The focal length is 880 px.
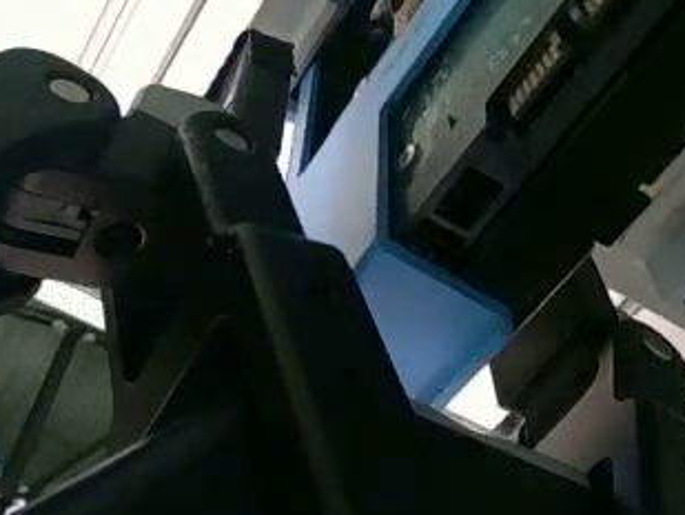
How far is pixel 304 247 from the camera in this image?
9.3 centimetres

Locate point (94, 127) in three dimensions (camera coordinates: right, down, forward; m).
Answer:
(-0.028, -0.015, 0.099)

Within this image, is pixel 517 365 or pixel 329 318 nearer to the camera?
pixel 329 318

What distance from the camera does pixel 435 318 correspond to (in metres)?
0.11

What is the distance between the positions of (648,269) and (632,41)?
0.634 ft

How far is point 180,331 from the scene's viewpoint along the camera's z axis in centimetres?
9.6

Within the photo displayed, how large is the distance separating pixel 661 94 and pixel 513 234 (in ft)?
0.08

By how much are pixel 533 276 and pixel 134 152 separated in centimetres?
5.2

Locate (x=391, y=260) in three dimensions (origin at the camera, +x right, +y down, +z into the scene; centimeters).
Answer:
(0.6, 0.0, 10.8)

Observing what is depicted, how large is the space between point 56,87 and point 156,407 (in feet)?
0.12

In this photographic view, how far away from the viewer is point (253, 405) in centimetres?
8.1

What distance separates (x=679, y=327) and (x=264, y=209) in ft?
0.81

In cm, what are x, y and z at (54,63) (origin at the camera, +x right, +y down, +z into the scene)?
(-3.4, -2.3, 10.3)

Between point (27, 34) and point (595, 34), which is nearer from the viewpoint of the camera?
point (595, 34)

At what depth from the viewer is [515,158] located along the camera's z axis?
0.11 m

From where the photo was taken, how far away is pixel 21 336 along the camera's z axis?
4.567ft

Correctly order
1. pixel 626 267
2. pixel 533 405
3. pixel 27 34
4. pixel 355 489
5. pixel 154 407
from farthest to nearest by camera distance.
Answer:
1. pixel 626 267
2. pixel 27 34
3. pixel 533 405
4. pixel 154 407
5. pixel 355 489

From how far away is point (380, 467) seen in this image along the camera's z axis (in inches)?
2.88

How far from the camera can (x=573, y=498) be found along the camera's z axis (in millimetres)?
93

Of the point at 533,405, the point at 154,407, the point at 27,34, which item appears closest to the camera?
the point at 154,407

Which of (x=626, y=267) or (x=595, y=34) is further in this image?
(x=626, y=267)

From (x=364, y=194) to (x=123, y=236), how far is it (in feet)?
0.12

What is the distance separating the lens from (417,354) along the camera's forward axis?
4.50 inches
